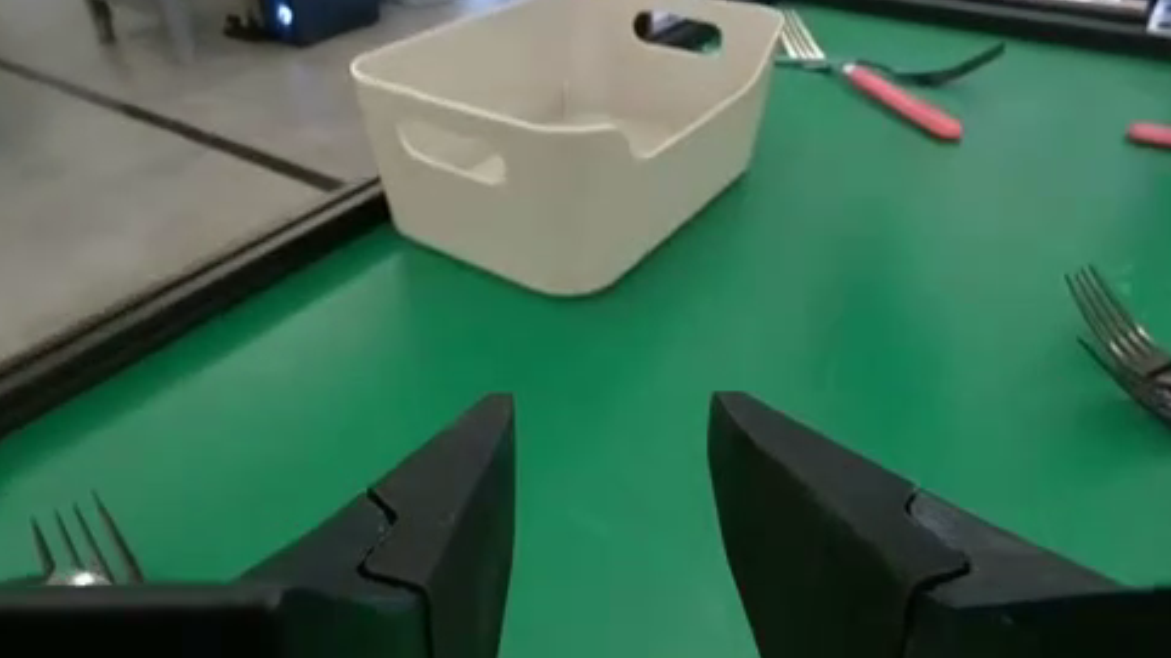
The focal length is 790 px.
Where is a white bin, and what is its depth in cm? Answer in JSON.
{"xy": [562, 134], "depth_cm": 29.2}
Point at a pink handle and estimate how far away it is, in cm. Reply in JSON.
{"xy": [907, 105], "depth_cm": 49.0}
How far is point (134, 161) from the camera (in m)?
2.476
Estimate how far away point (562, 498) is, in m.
0.252
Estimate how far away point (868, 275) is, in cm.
35.0
